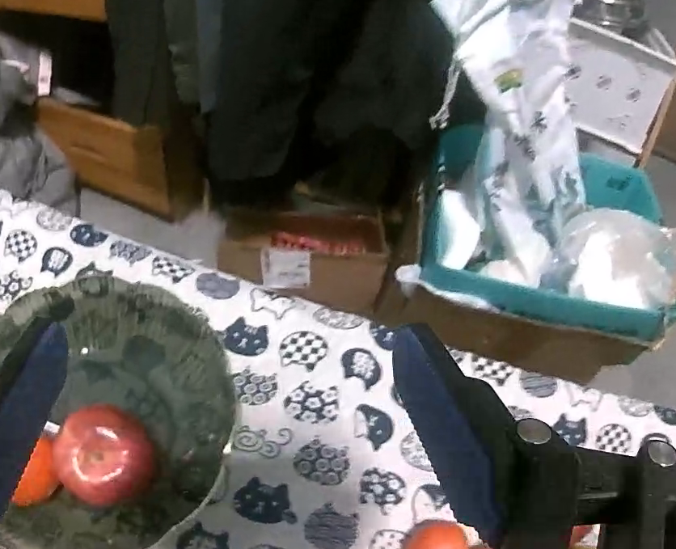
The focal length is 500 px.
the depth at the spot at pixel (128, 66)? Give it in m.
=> ~0.602 metres
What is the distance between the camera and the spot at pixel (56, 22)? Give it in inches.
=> ~33.1 inches
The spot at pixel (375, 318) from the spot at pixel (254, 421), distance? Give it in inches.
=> ~19.0 inches
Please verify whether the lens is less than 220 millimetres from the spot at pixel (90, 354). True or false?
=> False
